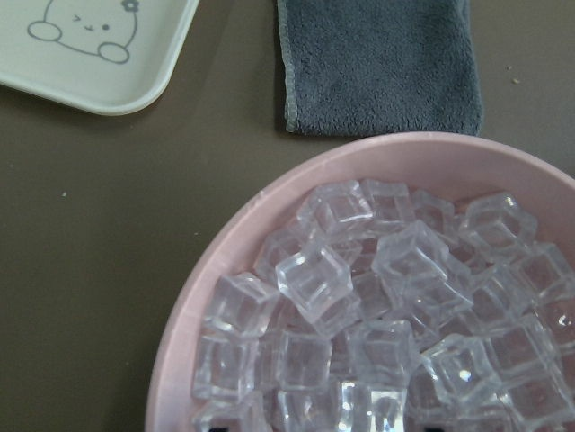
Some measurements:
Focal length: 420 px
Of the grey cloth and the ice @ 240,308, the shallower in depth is the ice.
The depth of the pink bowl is 0.171 m.
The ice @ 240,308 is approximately 0.027 m in width.
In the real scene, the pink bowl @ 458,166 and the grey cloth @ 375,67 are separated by 0.113 m, point to point.
